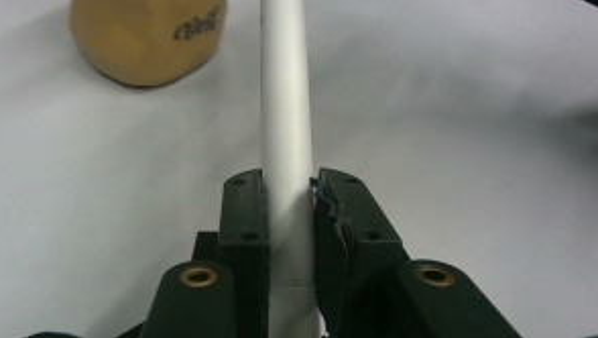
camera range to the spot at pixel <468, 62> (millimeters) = 329
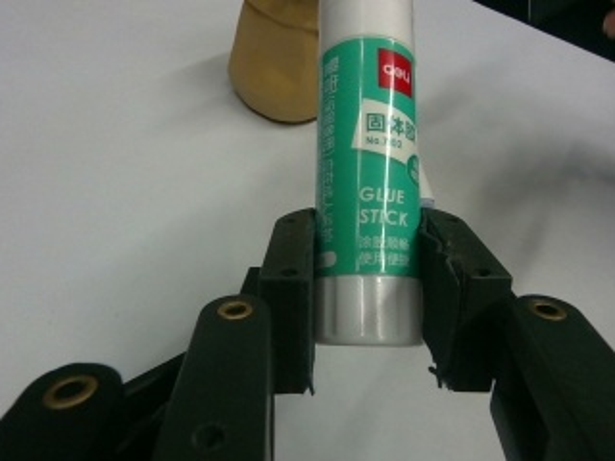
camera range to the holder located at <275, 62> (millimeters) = 236
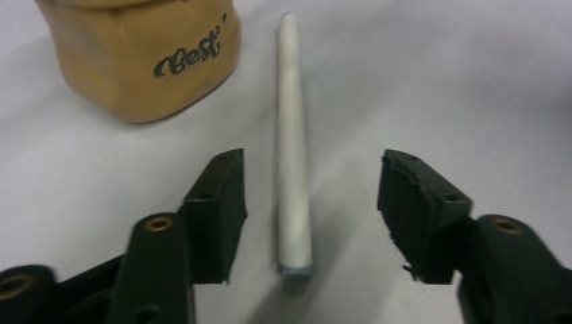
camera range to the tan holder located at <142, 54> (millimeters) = 107
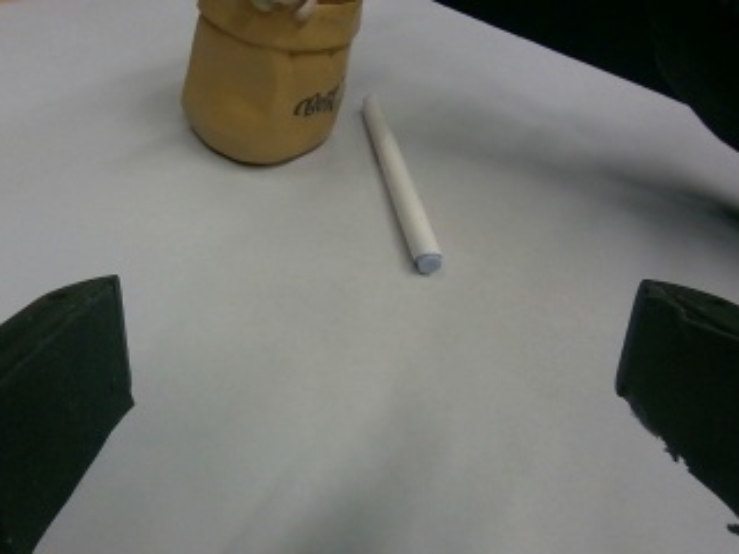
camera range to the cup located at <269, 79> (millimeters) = 218
